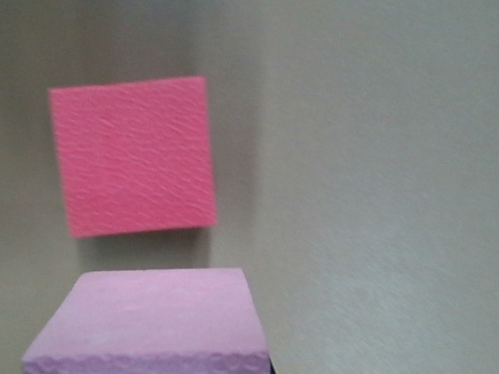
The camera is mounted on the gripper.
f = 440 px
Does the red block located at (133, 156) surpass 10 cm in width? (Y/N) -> N
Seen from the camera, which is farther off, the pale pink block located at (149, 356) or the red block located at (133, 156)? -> The red block.
